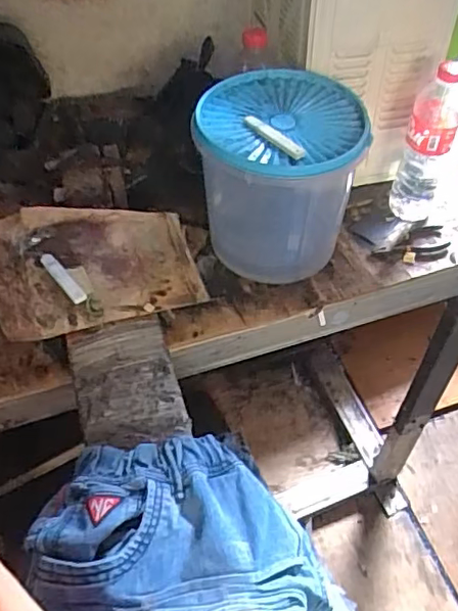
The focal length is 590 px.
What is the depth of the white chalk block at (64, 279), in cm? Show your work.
Edges: (43, 254), (83, 302)
Physical span ≈ 6.8 cm
Apparent span = √((83 − 43)² + (302 − 254)²) = 62 px
Depth = focal length × physical span ÷ apparent span = 590 × 6.8 ÷ 62 = 64.7 cm
